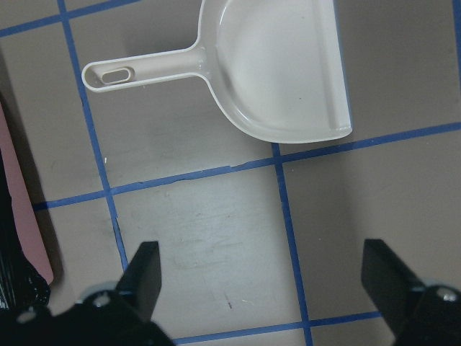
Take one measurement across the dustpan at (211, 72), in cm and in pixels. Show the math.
True span ≈ 30.6 cm
Edge pixels: (82, 72), (343, 72)
Span in pixels = 343 − 82 = 261 px
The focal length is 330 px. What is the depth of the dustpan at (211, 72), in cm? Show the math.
Distance from the camera = focal length × true span / span in pixels = 330 × 30.6 / 261 = 38.7 cm
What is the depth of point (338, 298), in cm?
44.6
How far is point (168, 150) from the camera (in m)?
0.454
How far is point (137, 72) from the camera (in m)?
0.385
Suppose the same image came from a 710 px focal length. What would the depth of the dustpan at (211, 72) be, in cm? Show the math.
Distance from the camera = focal length × true span / span in pixels = 710 × 30.6 / 261 = 83.2 cm
